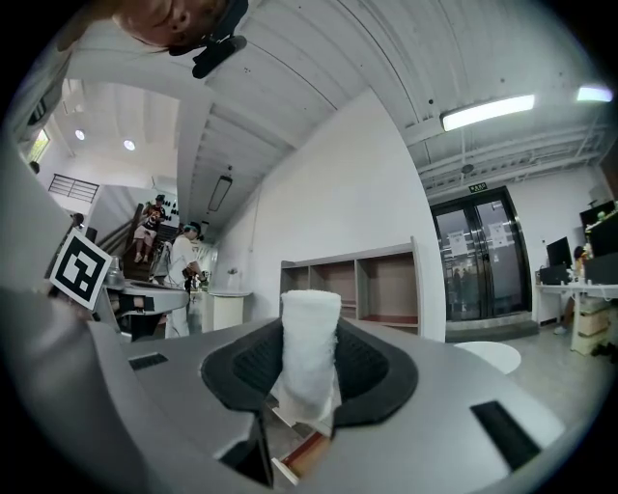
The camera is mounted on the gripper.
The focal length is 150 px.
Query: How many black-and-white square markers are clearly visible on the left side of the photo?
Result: Just one
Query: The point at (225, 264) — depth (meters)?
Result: ~3.03 meters
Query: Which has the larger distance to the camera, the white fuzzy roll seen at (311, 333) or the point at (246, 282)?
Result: The point at (246, 282)
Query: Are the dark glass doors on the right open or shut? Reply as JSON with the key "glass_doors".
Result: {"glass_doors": "shut"}
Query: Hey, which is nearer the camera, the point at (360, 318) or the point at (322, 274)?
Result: The point at (360, 318)
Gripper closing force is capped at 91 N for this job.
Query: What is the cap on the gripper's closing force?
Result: The closing force is capped at 91 N.
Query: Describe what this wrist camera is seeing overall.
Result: A gripper with black fingers is holding a soft white roll in the foreground, with an empty shelf unit and a white wall behind it. The room has a white ceiling with long lights, dark glass doors on the right and desks at the sides. A few people are visible, including some near a staircase on the left.
